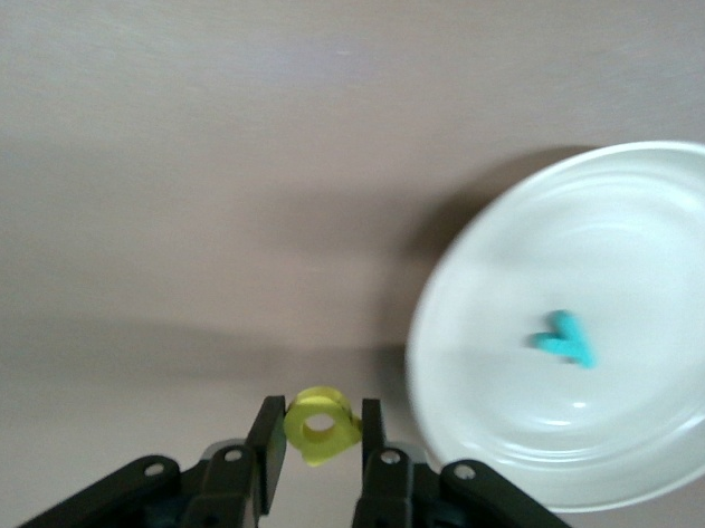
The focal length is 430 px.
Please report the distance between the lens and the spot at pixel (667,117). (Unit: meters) about 0.200 m
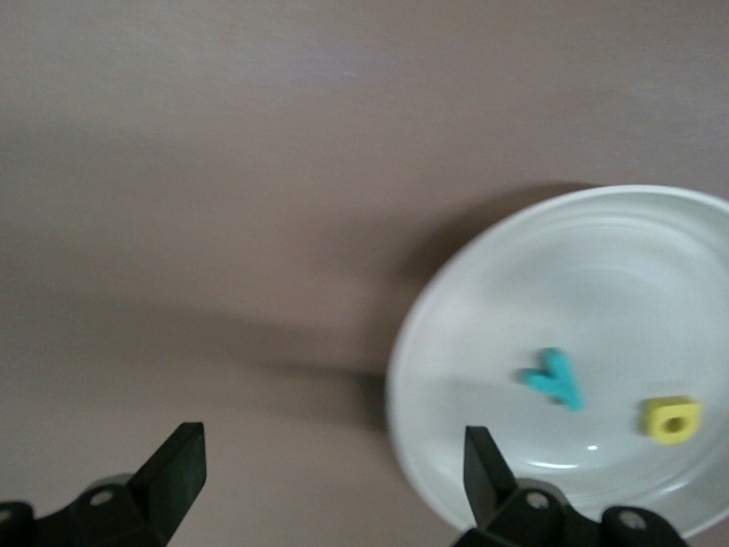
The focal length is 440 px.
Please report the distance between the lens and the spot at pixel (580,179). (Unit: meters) about 0.202 m
